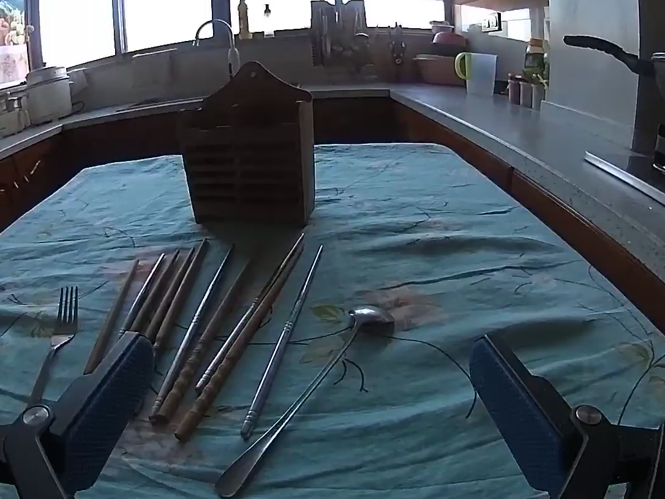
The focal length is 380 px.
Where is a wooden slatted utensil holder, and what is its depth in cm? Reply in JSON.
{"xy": [246, 146], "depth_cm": 39.8}
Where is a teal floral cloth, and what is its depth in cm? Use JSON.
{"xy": [392, 489], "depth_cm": 14.7}
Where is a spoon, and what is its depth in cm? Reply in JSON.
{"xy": [365, 318], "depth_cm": 26.0}
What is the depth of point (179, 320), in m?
0.279
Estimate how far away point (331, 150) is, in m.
0.703
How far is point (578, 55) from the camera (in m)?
0.647
